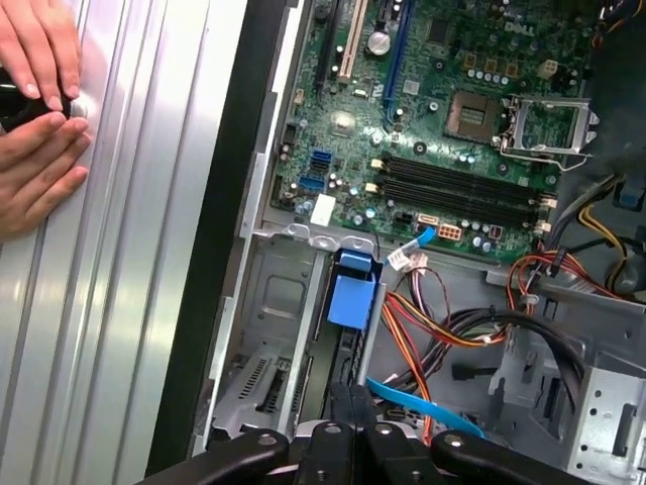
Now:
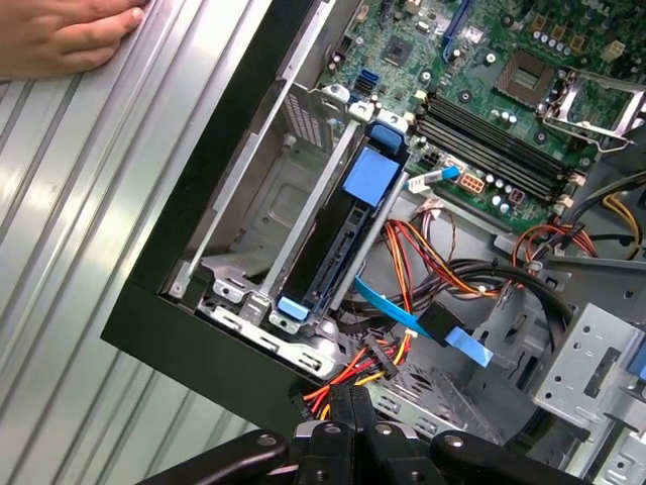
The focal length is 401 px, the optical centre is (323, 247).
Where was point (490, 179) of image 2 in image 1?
[465, 223]
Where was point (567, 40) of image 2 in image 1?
[502, 70]
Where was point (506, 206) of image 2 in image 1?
[488, 244]
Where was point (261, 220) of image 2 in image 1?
[257, 317]
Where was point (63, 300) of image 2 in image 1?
[87, 444]
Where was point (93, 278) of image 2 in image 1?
[111, 414]
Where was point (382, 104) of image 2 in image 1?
[342, 180]
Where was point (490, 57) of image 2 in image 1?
[432, 105]
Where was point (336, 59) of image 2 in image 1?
[285, 148]
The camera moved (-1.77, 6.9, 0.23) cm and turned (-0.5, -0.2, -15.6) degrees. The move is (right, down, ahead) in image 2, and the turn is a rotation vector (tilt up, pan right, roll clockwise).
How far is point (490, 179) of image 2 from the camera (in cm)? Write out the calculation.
In image 1: (465, 223)
Lens distortion: small
Corrected for the turn = (465, 223) rotated by (0.5, 0.2, 15.6) degrees = (468, 259)
Shift in y = 259 - 179 = 80 px
Pixels from centre = 259 - 247 = 12 px
Depth = (focal length · move down - pixels from centre · move ahead) / shift = (401 · 6.9 - 12 · 0.23) / 80 = (2766.9 - 2.76) / 80 = 2764.14 / 80 = 34.6 cm
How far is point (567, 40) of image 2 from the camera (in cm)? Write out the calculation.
In image 1: (502, 70)
Lens distortion: small
Corrected for the turn = (502, 70) rotated by (0.5, 0.2, 15.6) degrees = (546, 121)
Shift in y = 121 - 40 = 81 px
Pixels from centre = 121 - 247 = -126 px
Depth = (focal length · move down - pixels from centre · move ahead) / shift = (401 · 6.9 - (-126) · 0.23) / 81 = (2766.9 - (-28.98)) / 81 = 2795.88 / 81 = 34.5 cm
